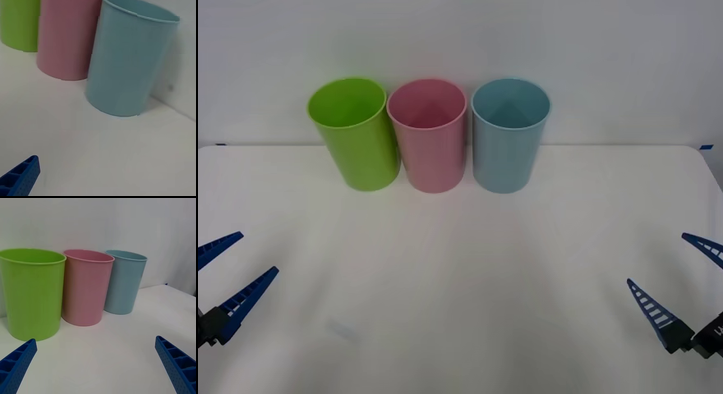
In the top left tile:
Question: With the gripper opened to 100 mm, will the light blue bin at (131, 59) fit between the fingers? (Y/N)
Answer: N

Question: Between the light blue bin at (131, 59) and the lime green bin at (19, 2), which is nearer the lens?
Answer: light blue bin

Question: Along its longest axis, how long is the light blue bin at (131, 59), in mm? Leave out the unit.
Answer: 263

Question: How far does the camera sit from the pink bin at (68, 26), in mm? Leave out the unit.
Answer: 498

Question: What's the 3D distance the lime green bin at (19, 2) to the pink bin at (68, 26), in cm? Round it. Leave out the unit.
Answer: 18

